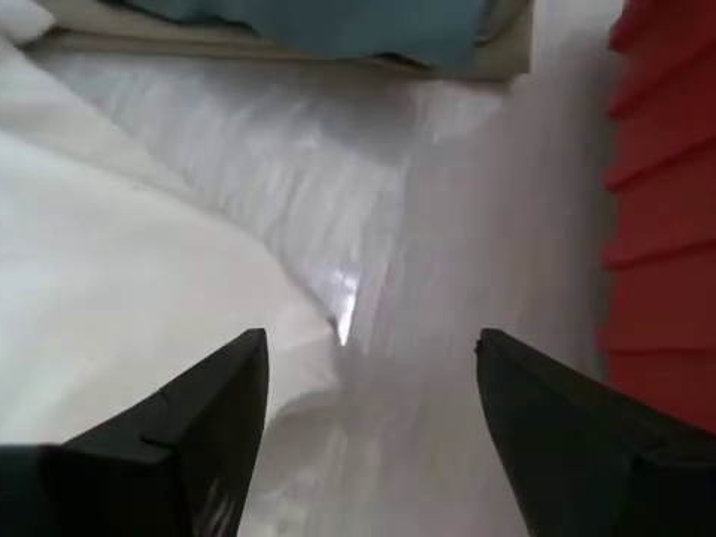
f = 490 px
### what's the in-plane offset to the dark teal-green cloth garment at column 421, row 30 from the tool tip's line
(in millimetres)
right by 23, then up by 75

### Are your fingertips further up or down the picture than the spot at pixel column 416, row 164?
down

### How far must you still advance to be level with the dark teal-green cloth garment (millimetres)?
91

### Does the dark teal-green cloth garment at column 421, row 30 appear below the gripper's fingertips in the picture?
no

